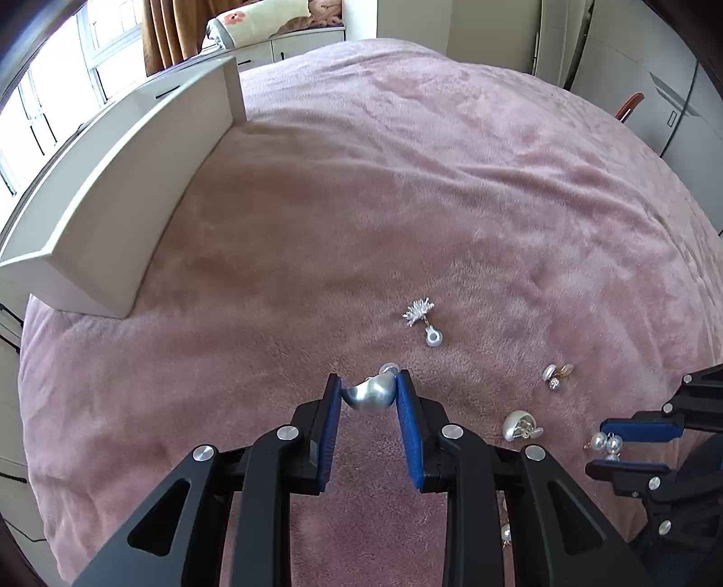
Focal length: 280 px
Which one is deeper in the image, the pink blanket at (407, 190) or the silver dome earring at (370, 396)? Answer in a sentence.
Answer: Checking the silver dome earring at (370, 396) against the pink blanket at (407, 190), the farther from the camera turns out to be the pink blanket.
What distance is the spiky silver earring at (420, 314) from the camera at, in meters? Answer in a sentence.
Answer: The depth at the spiky silver earring at (420, 314) is 0.161 m.
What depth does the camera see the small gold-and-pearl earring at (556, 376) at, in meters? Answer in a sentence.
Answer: Relative to the camera, the small gold-and-pearl earring at (556, 376) sits at a depth of 0.148 m.
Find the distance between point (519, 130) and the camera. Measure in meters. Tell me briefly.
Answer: The camera's distance to point (519, 130) comes out to 0.223 m.
